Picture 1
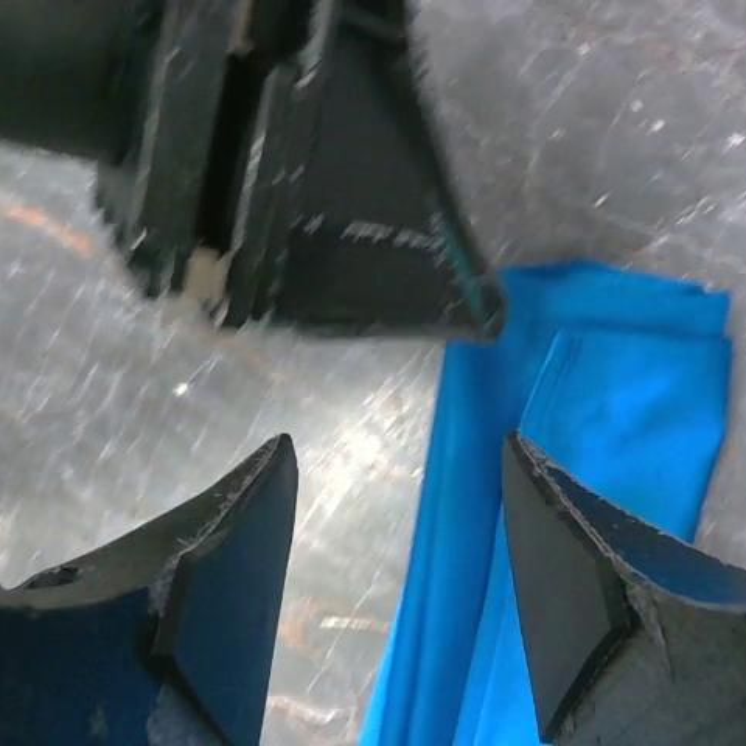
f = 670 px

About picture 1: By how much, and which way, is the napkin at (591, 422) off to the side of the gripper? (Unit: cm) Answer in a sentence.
The lateral move that lines the hand up with the napkin at (591, 422) is 6.2cm to the right.
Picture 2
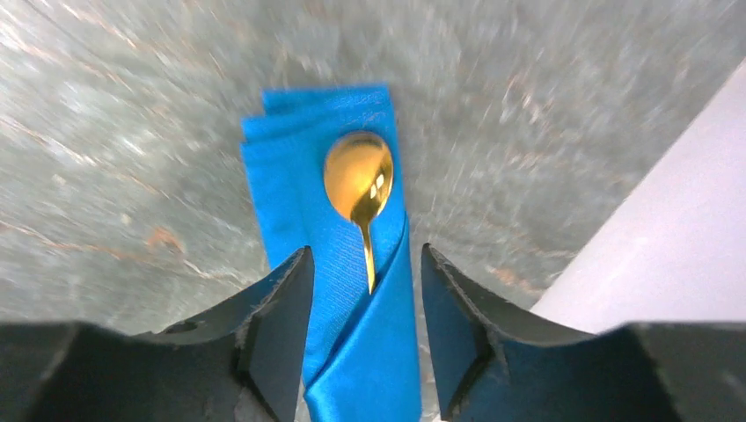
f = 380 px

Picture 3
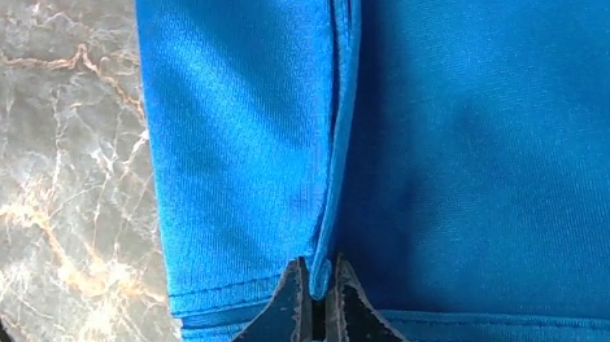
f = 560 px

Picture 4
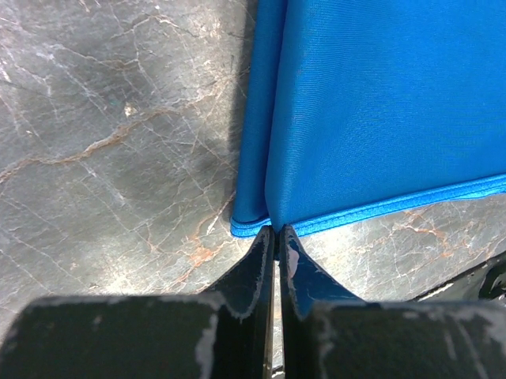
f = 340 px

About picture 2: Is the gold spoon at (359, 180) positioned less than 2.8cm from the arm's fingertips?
no
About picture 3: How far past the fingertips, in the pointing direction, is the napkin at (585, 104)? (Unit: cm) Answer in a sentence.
Counting only the direction the gripper points, the napkin at (585, 104) is ahead of the jaw tips by 1.7cm.
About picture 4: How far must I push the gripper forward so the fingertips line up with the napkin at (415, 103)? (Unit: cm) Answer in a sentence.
Projected onto the approach axis, the distance from the fingertips to the napkin at (415, 103) comes to 6.3cm.
